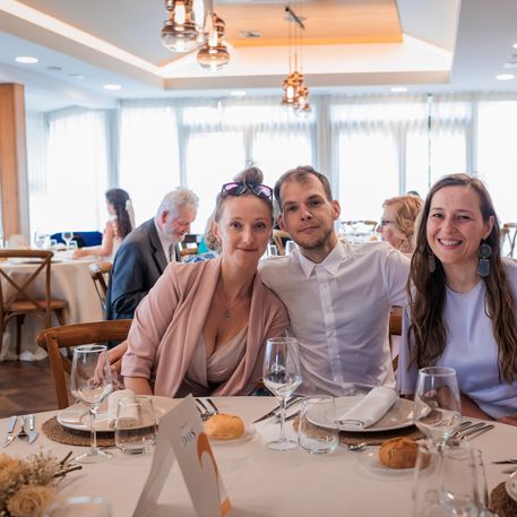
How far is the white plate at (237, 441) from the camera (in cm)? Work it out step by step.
Opposite edges: (210, 444), (256, 432)
True size across the view ≈ 10.1 cm
Size in the image = √((256 - 210)² + (444 - 432)²) = 48 px
Focal length ≈ 710 px
Distance = focal length × true size / size in the image = 710 × 10.1 / 48 = 149.4 cm
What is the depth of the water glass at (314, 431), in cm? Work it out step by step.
Opposite edges: (318, 396), (318, 454)
True size across the view ≈ 12.3 cm
Size in the image = 454 - 396 = 58 px
Distance = focal length × true size / size in the image = 710 × 12.3 / 58 = 150.6 cm
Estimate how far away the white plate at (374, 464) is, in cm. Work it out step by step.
Opposite edges: (360, 452), (404, 476)
True size across the view ≈ 9.6 cm
Size in the image = √((404 - 360)² + (476 - 452)²) = 50 px
Distance = focal length × true size / size in the image = 710 × 9.6 / 50 = 136.3 cm
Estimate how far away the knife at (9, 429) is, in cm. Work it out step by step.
Opposite edges: (13, 416), (7, 445)
True size across the view ≈ 6.7 cm
Size in the image = √((13 - 7)² + (445 - 416)²) = 30 px
Distance = focal length × true size / size in the image = 710 × 6.7 / 30 = 158.6 cm
